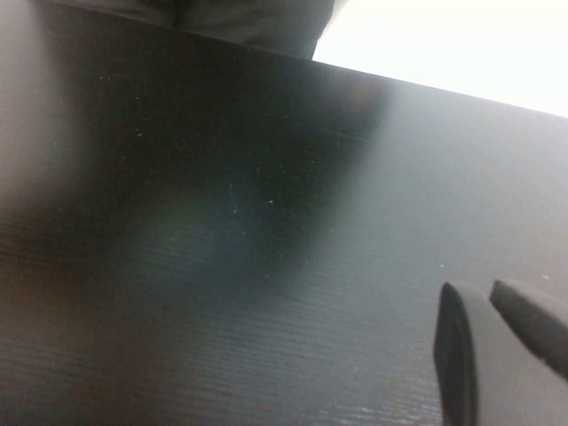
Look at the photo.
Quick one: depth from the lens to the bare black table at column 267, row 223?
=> 0.408 metres or so.
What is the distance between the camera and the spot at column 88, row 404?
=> The spot at column 88, row 404 sits about 0.283 metres away.
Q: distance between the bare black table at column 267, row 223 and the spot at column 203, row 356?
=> Around 0.125 metres, point to point.
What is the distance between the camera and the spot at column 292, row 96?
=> The depth is 0.532 metres.
